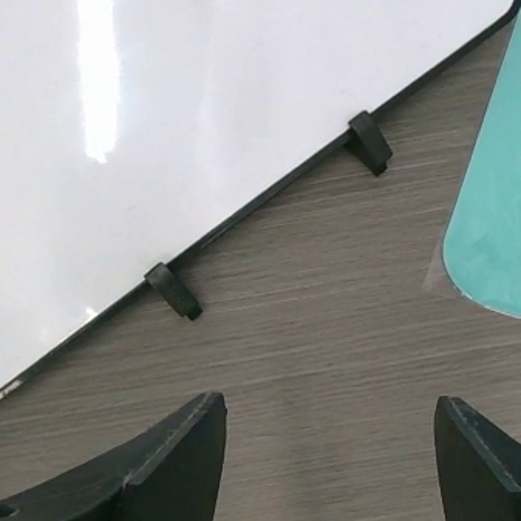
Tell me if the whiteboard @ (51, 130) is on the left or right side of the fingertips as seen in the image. left
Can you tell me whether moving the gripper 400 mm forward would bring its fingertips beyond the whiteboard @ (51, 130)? yes
